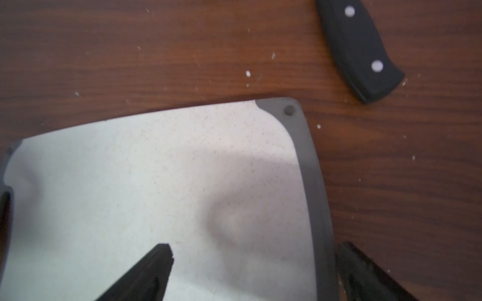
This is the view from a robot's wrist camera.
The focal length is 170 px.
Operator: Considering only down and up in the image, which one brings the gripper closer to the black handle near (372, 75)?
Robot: Up
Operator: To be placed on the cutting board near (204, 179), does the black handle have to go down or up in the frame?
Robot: Down
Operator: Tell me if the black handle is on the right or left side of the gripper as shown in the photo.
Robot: Right
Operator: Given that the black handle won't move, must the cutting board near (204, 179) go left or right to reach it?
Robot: Right
